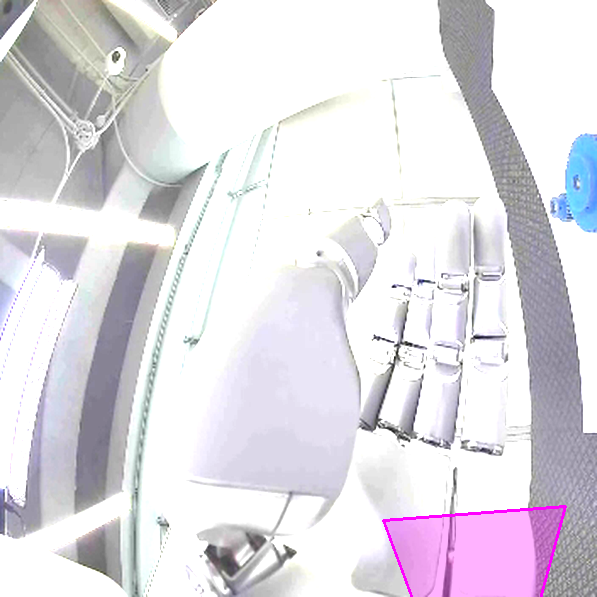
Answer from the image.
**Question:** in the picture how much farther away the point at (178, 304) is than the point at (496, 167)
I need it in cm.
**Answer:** 151 cm.

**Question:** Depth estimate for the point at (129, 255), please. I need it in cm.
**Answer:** 173 cm.

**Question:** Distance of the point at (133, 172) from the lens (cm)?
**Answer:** 170 cm.

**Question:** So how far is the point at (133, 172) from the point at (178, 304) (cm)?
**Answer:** 107 cm.

